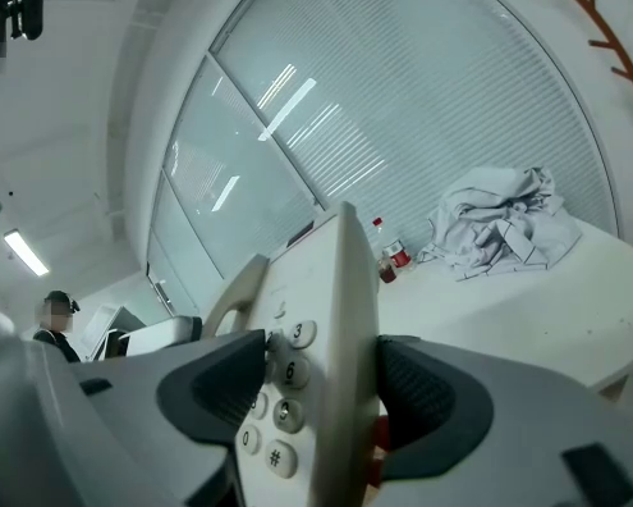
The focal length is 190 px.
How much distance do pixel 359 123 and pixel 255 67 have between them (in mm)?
633

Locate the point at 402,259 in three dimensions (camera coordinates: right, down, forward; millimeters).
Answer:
(296, 22, 634)

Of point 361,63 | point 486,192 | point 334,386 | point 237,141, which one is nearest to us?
point 334,386

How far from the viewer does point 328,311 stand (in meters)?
0.08

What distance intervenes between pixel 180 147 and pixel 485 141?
1.79 meters

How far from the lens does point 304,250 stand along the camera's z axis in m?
0.12

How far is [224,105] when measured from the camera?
83.6 cm

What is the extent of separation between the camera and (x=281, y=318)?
10.6 cm

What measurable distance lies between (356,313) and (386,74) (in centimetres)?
78.6

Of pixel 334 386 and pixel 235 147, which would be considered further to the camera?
pixel 235 147

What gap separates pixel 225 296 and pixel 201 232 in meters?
1.56

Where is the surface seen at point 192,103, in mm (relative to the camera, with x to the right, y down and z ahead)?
(-839, -990, 942)

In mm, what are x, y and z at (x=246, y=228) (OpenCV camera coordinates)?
(-424, -147, 1118)

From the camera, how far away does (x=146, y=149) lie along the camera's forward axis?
1454 millimetres

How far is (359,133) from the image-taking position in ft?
2.05

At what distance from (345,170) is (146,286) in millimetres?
4908

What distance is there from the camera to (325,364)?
7.0cm

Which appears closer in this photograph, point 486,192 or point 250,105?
point 486,192

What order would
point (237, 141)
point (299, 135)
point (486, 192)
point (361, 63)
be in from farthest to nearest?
point (237, 141)
point (299, 135)
point (361, 63)
point (486, 192)

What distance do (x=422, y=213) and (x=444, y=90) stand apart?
43.2cm

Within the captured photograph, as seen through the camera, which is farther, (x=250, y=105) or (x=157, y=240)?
(x=157, y=240)

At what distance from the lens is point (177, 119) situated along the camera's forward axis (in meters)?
1.07

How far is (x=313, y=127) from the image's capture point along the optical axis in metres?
0.69
